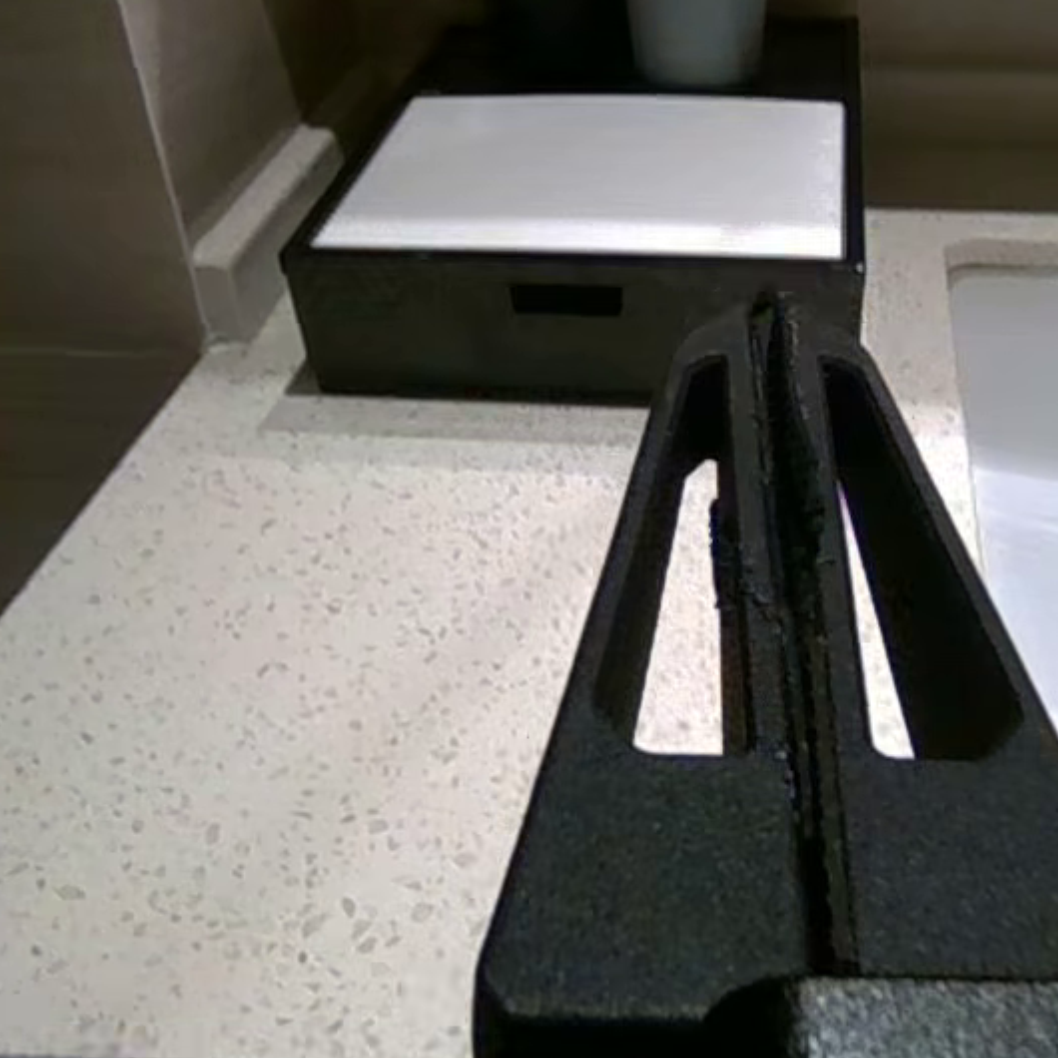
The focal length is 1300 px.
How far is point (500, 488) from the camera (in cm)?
46.2
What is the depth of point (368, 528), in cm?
44.8
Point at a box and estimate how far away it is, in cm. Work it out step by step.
Location: (553, 220)
Opposite edges: (303, 224), (861, 206)
Apparent size = √((861 - 303)² + (224 - 206)²) = 558 px
Physical size ≈ 21.1 cm
Depth = focal length · physical size / apparent size = 1300 · 21.1 / 558 = 49.2 cm
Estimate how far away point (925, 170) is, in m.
0.664
